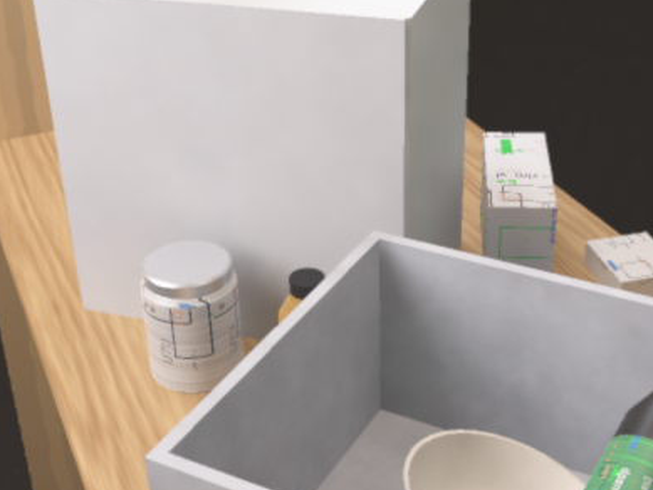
Comparing the bottle located at (650, 482) with the box located at (517, 200), the object at greater depth is the box.
Pixel (74, 346) sits 42.2 inches from the camera.
The actual distance between pixel (485, 304) and the bottle located at (650, 482) is close to 10.3 inches.
By my estimate, pixel (230, 218) is 40.0 inches from the camera.
Seen from the camera, pixel (571, 447) lies at a depth of 35.1 inches.
The z-distance from the camera to pixel (306, 301) is 32.2 inches.
